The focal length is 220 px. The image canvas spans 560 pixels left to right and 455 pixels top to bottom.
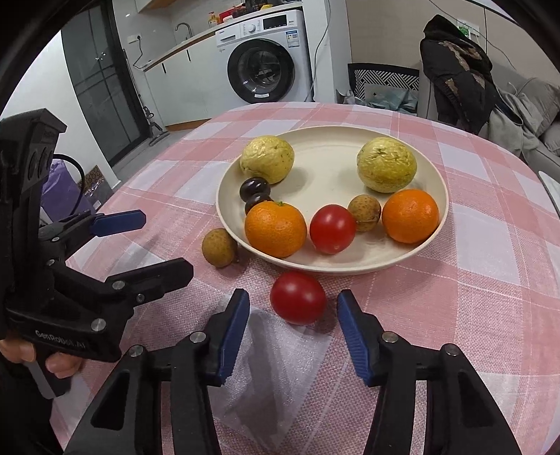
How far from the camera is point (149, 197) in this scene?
26.4 centimetres

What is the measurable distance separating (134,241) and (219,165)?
0.471 feet

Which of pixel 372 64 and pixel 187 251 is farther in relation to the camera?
pixel 372 64

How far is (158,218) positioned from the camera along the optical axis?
22.3cm

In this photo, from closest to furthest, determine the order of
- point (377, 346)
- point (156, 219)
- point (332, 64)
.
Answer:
point (377, 346) → point (156, 219) → point (332, 64)

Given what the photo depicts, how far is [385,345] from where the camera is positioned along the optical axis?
6.9 cm

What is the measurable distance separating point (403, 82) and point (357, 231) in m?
1.712

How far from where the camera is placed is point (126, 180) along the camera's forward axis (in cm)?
152.0

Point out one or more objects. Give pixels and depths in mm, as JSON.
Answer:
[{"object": "red tomato", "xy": [298, 298], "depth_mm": 107}]

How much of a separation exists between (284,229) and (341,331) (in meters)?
0.069

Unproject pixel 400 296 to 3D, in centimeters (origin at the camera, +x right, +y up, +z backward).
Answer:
(7.6, -4.3, -11.8)

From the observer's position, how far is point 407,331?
102 millimetres

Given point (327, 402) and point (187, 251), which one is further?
point (187, 251)

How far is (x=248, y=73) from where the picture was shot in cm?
121.9

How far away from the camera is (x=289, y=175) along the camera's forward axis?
0.218 metres

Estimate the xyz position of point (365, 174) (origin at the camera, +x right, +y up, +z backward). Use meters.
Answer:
(0.068, 0.043, -0.164)

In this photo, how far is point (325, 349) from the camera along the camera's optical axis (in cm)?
10.7

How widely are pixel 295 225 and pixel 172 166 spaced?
276mm
